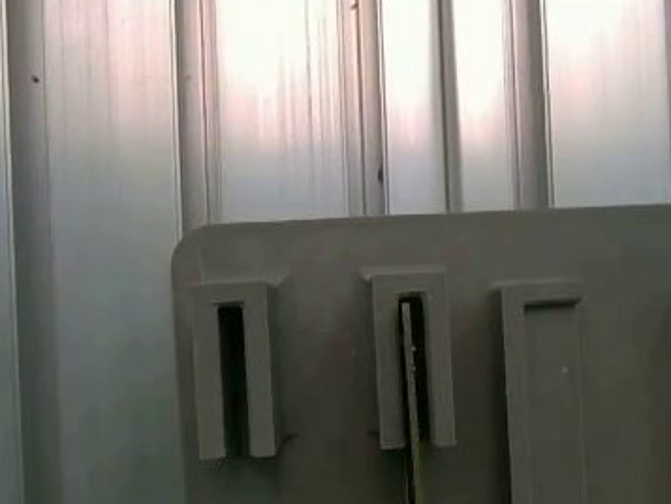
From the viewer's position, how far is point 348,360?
16.9 centimetres

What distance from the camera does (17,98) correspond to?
0.186 meters

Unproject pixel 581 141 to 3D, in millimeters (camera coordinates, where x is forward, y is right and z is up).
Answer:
(181, 60, 27)

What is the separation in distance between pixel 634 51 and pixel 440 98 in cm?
4.9

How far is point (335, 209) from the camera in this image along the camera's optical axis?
0.181 m

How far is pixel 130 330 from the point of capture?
7.01 inches

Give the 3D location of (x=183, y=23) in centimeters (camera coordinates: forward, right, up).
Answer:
(18.8, -3.7, 5.5)

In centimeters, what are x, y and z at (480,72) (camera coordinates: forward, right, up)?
(18.3, 3.5, 4.3)

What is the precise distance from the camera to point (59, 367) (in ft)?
0.582

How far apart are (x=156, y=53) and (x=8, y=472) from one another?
0.106 m

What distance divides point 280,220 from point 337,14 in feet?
0.171

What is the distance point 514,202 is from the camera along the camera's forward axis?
0.588 ft

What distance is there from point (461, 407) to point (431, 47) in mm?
87

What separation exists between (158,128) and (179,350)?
54 millimetres

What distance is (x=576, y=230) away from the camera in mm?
171

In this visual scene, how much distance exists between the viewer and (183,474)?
174 mm

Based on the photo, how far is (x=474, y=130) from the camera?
7.15 inches
